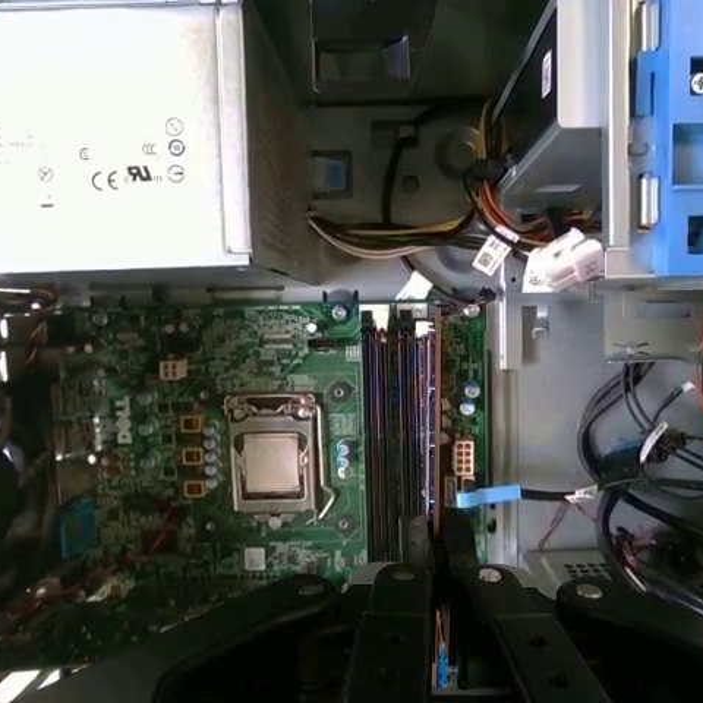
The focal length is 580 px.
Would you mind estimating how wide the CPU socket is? 5.1 cm.
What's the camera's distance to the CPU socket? 31.9 cm.
